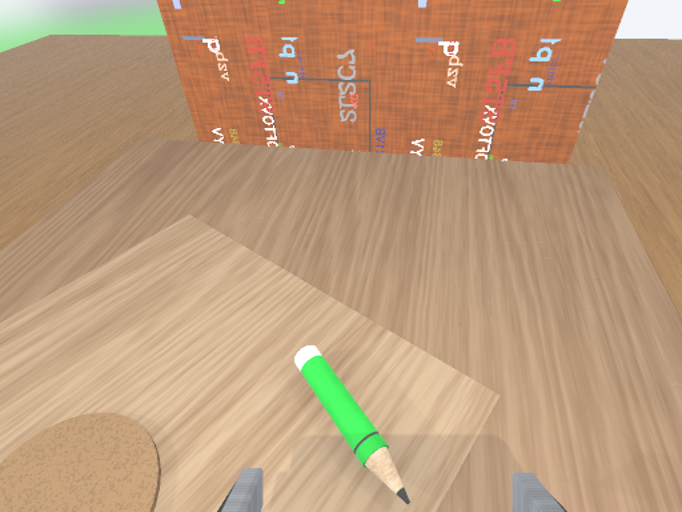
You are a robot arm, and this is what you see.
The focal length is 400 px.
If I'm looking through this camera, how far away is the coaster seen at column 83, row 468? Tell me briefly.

Depth: 20.5 cm.

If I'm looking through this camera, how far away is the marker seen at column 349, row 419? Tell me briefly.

Depth: 20.6 cm.

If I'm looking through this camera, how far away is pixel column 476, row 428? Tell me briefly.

Depth: 21.5 cm.

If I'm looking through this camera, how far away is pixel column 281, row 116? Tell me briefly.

Depth: 58.9 cm.

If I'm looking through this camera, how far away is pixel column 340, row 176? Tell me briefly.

Depth: 41.6 cm.

